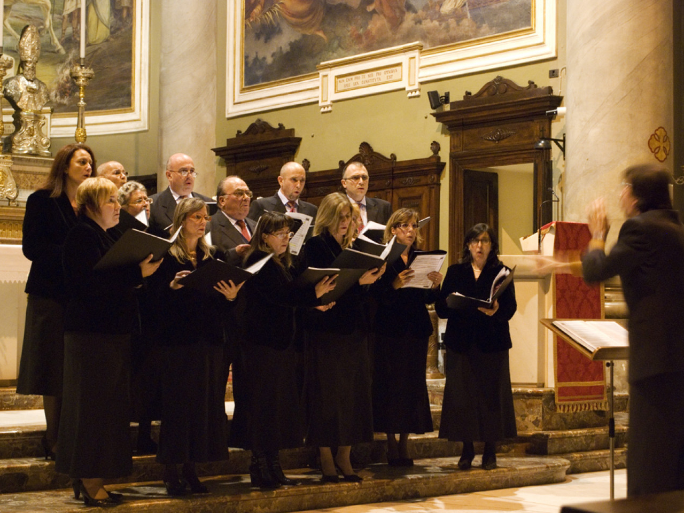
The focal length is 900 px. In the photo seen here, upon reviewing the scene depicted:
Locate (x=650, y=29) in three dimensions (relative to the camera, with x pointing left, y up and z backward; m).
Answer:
(-2.59, 1.91, -7.57)

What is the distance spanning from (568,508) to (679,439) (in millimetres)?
1366

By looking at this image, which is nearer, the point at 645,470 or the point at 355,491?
the point at 645,470

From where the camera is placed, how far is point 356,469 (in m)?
5.41

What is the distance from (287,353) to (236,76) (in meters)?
8.96

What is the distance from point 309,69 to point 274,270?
797 centimetres

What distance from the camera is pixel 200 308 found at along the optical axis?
4400 millimetres

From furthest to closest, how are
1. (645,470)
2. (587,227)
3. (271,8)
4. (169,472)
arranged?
(271,8), (587,227), (169,472), (645,470)

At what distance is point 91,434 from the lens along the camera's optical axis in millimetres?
3928

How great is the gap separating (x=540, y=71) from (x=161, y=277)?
6551 mm

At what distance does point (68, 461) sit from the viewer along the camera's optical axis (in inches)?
156

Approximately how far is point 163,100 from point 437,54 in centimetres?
346

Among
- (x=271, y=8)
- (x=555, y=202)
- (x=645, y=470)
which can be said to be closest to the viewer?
(x=645, y=470)

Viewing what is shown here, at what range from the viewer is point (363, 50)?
11.6m

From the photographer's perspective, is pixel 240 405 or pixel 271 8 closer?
pixel 240 405

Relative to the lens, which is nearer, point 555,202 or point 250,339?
point 250,339

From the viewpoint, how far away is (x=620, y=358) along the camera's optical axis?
4101mm

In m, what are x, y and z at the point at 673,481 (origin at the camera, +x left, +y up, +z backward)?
(-1.16, -0.79, -3.16)

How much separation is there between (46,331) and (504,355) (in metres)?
2.75

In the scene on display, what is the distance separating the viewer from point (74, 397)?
3938 millimetres

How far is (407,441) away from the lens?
5.64 m

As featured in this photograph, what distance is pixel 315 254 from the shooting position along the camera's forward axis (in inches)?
193

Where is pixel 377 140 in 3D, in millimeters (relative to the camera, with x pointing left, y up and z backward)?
(-448, 1467, -11353)
